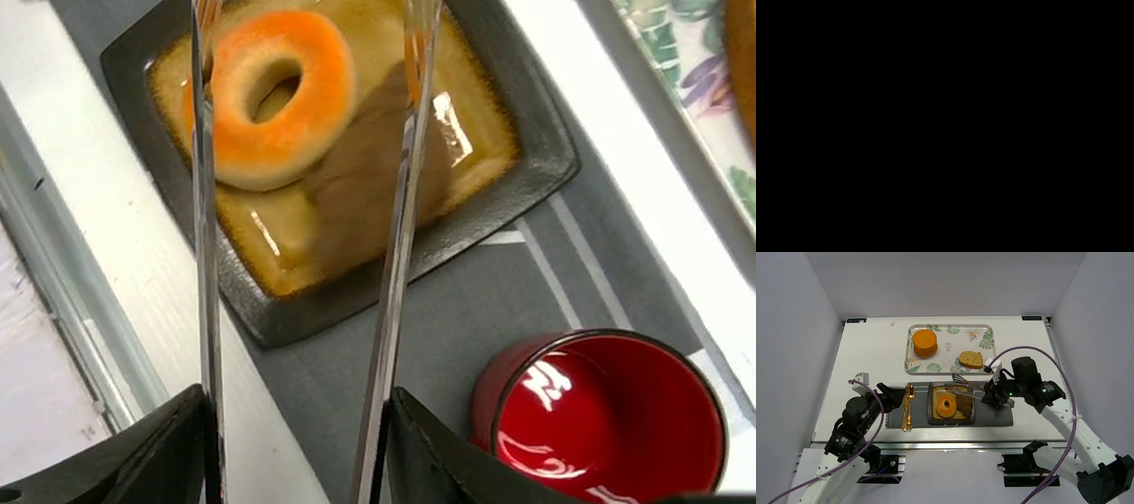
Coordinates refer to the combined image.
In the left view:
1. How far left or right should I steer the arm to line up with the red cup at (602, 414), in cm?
right: 15.5 cm
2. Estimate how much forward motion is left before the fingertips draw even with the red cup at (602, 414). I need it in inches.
2.8 in
